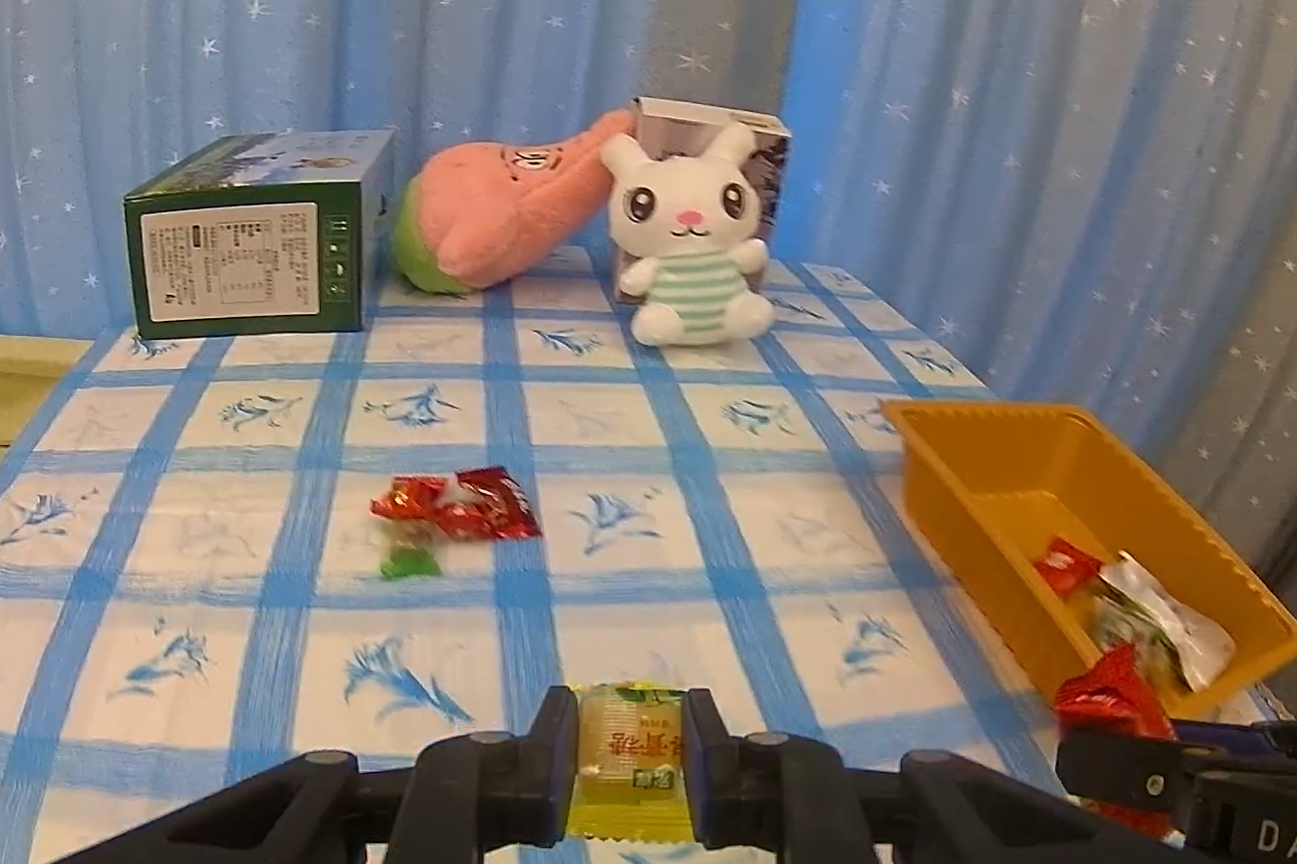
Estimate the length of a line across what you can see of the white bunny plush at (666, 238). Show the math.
Actual span ≈ 11.6 cm
Edges: (618, 244), (756, 229)
Apparent span = √((756 - 618)² + (244 - 229)²) = 139 px
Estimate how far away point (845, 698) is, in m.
0.36
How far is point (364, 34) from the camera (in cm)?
74.7
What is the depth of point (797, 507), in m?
0.48
